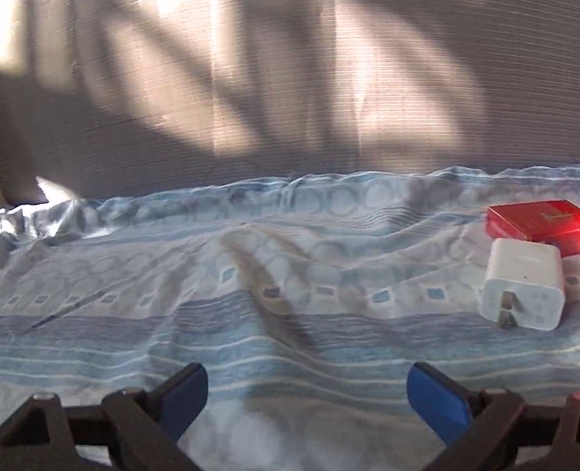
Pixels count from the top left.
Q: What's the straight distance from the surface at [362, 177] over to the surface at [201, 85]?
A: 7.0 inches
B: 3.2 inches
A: A
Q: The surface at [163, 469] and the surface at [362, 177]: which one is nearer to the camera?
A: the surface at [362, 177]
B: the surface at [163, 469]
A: B
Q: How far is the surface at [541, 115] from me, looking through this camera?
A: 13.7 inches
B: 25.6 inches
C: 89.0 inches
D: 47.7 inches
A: A
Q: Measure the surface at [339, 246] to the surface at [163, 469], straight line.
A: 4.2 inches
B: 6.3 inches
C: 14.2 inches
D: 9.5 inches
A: D
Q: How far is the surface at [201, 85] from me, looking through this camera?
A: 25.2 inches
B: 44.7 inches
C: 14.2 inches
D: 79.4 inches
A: C
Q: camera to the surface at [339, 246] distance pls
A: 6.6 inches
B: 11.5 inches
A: B
